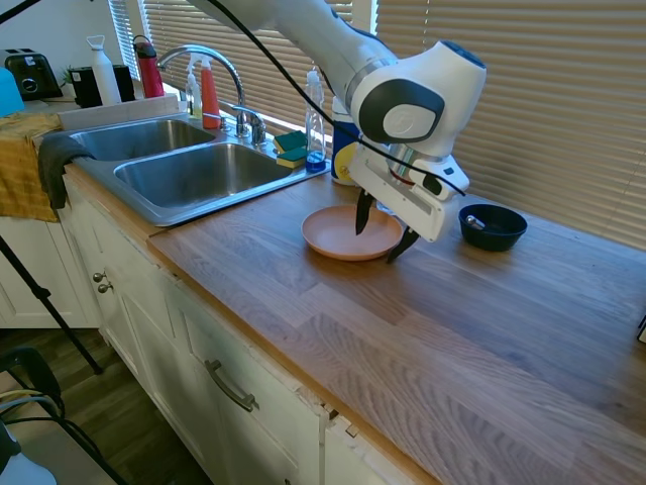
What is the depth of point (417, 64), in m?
0.47
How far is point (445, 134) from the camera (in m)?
0.53
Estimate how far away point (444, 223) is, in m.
0.57
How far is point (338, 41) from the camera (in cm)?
51.2
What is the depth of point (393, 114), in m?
0.46
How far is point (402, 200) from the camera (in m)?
0.62
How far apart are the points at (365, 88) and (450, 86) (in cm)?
10.5
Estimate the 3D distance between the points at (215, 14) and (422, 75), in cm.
23.9
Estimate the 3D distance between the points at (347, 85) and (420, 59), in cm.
9.1
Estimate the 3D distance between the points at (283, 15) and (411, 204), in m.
0.31
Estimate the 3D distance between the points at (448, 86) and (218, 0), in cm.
28.0
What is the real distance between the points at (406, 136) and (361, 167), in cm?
17.3
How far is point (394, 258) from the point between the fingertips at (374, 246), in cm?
5.3
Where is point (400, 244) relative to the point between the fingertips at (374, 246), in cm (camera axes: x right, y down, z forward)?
3.4, -0.4, -6.0
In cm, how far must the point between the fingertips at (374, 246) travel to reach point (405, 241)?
8.1
